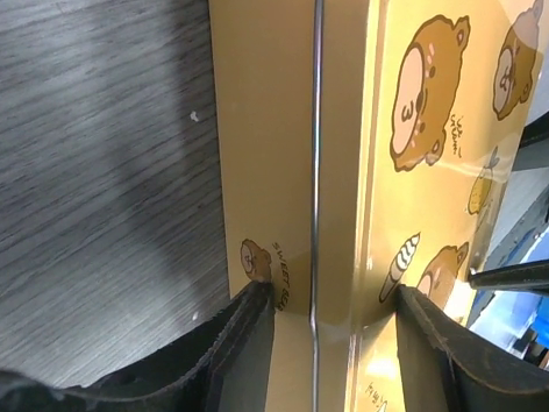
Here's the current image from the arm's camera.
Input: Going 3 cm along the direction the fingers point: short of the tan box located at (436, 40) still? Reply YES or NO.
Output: NO
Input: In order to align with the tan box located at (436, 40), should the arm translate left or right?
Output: Right.
